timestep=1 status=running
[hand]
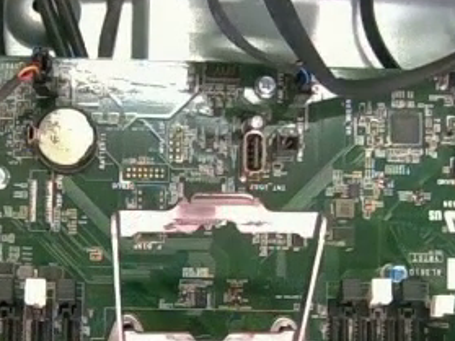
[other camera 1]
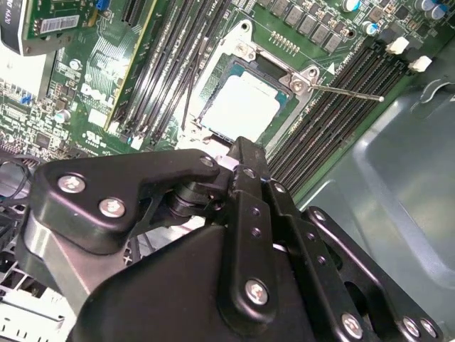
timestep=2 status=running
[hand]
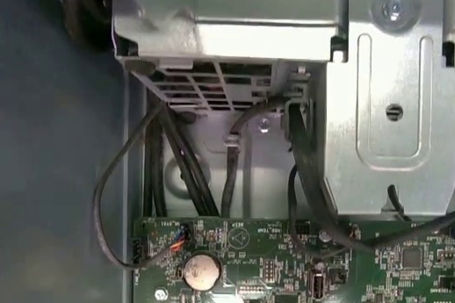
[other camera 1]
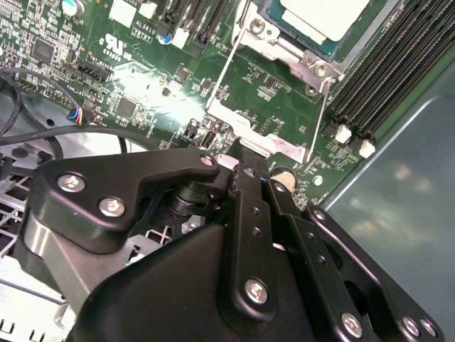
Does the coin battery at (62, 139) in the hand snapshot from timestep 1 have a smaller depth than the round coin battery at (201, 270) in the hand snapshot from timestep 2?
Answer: no
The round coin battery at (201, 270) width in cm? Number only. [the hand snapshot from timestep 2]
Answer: 2.3
